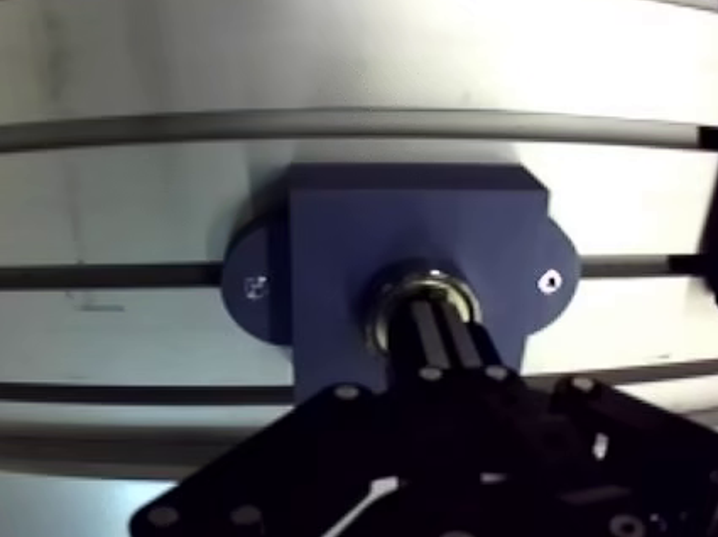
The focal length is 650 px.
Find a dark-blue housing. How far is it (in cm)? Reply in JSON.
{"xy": [352, 223], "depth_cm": 17.9}
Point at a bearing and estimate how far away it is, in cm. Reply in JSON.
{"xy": [424, 279], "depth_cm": 18.0}
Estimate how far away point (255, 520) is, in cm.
9.7
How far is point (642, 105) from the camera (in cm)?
19.0
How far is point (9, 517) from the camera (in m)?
0.24
